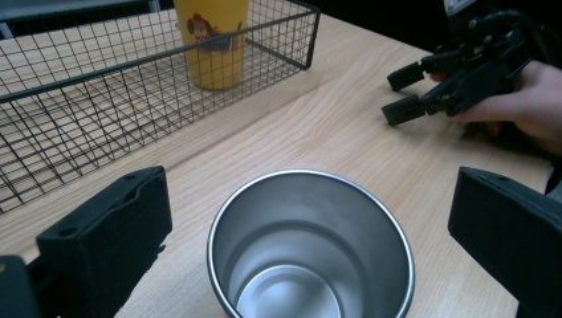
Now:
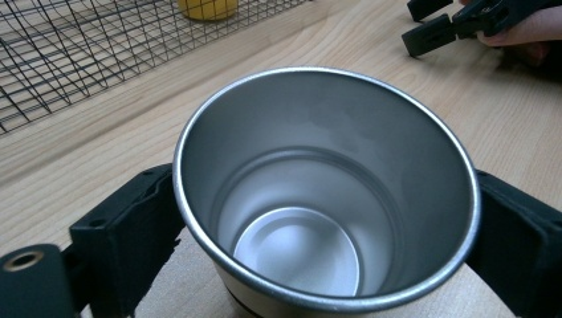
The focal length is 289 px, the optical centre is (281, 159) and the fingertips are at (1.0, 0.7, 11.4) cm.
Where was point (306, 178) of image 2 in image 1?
[298, 243]
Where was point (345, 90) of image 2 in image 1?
[327, 186]
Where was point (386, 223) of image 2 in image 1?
[360, 284]
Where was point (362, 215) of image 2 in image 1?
[343, 275]
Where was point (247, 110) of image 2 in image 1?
[254, 199]
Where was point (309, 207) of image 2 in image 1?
[301, 265]
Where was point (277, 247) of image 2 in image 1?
[273, 299]
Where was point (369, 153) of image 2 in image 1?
[346, 229]
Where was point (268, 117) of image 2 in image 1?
[269, 201]
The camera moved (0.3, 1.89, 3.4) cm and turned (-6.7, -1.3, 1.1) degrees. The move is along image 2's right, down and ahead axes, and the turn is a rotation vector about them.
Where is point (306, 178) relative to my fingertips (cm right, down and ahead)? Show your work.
Match in image 1: (298, 243)
Lens distortion: small
Corrected for the turn = (298, 243) rotated by (6.7, 1.3, -1.1) degrees = (305, 207)
Disparity in y = 207 - 178 = 29 px
Pixels from centre = 207 - 159 = 48 px
Depth = (focal length * move down - pixels from centre * move ahead) / disparity = (289 * 1.89 - 48 * 3.4) / 29 = (546.21 - 163.2) / 29 = 383.01 / 29 = 13.2 cm
Right of the camera = (x - centre x) * depth / focal length = (306 - 281) * 13.2 / 289 = 1.1 cm
Down from the camera = (y - centre y) * depth / focal length = (178 - 159) * 13.2 / 289 = 0.9 cm
From the fingertips = (right, down, depth) - fingertips = (1.1, 0.9, 13.2) - (1.0, 0.7, 11.4) = (0.1, 0.2, 1.8) cm
Is that point where the fingertips would close? no
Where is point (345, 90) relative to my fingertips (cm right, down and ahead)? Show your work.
Match in image 1: (327, 186)
Lens distortion: small
Corrected for the turn = (327, 186) rotated by (6.7, 1.3, -1.1) degrees = (334, 151)
Disparity in y = 151 - 90 = 61 px
Pixels from centre = 151 - 159 = -8 px
Depth = (focal length * move down - pixels from centre * move ahead) / disparity = (289 * 1.89 - (-8) * 3.4) / 61 = (546.21 - (-27.2)) / 61 = 573.41 / 61 = 9.4 cm
Right of the camera = (x - centre x) * depth / focal length = (345 - 281) * 9.4 / 289 = 2.1 cm
Down from the camera = (y - centre y) * depth / focal length = (90 - 159) * 9.4 / 289 = -2.2 cm
From the fingertips = (right, down, depth) - fingertips = (2.1, -2.2, 9.4) - (1.0, 0.7, 11.4) = (1.1, -2.9, -2.0) cm
Is that point where the fingertips would close? no
